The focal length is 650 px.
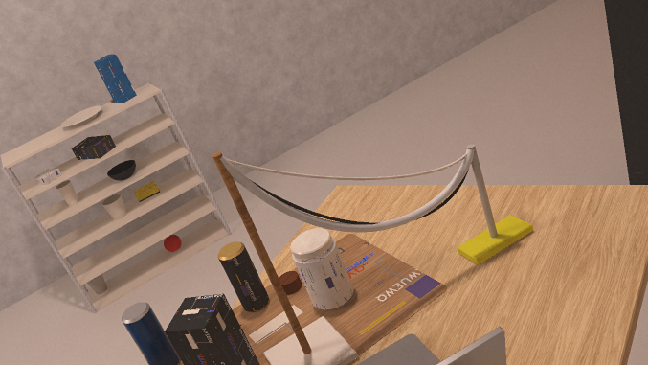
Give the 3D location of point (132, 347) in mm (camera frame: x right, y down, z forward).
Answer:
(-752, 646, 2527)

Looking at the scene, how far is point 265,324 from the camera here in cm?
118.5

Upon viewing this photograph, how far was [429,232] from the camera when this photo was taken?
49.94 inches

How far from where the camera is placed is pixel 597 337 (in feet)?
3.003

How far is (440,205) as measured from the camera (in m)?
1.090

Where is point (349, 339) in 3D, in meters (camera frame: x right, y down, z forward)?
(0.043, 0.259, 1.076)

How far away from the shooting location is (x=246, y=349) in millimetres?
975

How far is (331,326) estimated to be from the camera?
3.598 feet

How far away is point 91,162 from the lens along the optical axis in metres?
2.689

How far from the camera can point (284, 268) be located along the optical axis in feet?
4.349

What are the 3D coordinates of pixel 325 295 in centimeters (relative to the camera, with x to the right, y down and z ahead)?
(0.3, 19.7, 113.7)

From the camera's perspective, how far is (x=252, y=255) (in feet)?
9.283
